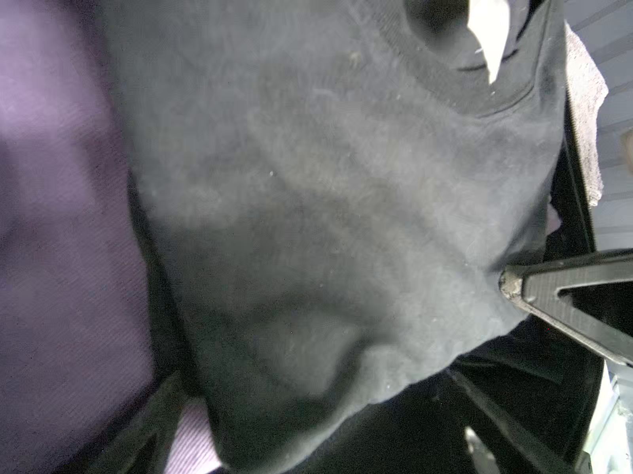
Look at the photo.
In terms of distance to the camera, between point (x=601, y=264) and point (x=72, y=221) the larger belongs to point (x=601, y=264).
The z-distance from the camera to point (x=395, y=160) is 10.1 cm.
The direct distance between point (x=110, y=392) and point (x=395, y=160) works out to 11.8 cm.
